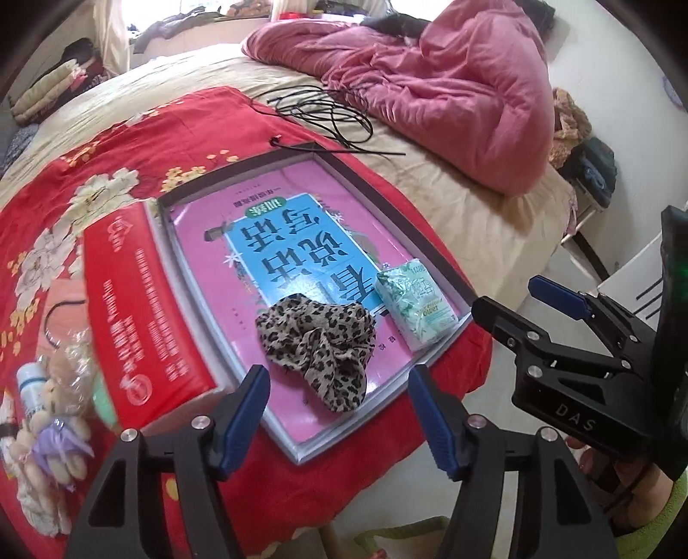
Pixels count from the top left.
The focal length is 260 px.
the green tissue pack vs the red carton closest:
the red carton
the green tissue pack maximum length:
8 cm
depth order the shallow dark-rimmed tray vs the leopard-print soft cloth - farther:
the shallow dark-rimmed tray
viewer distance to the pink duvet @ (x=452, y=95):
34 cm
